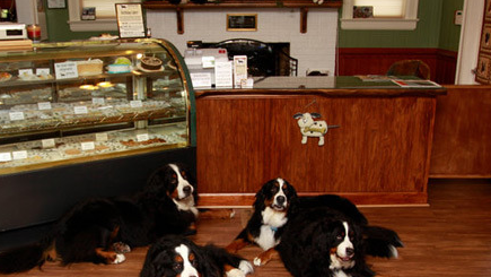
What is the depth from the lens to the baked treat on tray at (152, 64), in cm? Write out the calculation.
Edge pixels: (139, 63), (163, 63)
True span across the line of sight ≈ 20.0 cm
Apparent span = 163 - 139 = 24 px
Focal length ≈ 560 px
Depth = focal length × true span / apparent span = 560 × 20.0 / 24 = 466.7 cm
